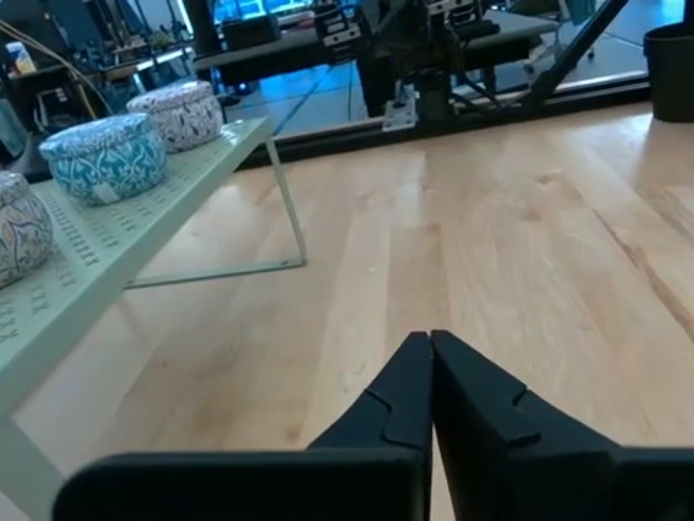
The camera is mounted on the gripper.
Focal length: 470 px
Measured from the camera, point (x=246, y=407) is 30.9 cm away.
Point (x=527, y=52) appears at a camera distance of 101.3 cm.
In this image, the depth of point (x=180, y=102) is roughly 33.7 cm.
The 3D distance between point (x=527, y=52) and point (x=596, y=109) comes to 43.9 cm.
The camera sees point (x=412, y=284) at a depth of 38.3 cm.
